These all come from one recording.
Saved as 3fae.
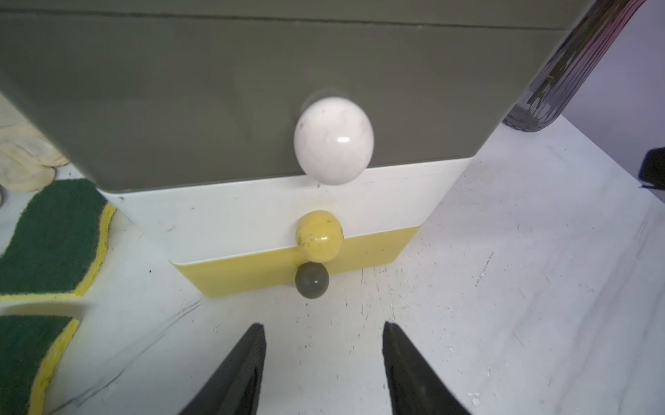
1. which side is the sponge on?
Left.
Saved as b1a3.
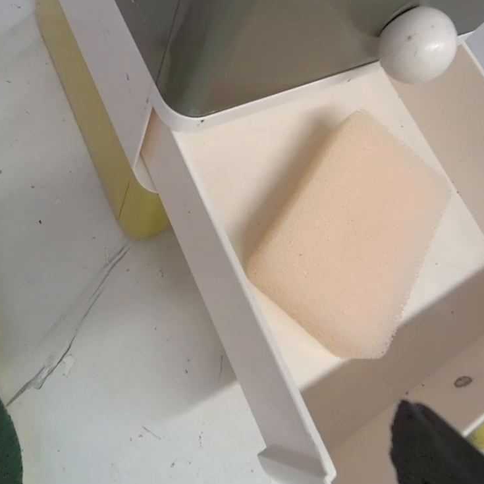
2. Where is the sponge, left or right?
Right.
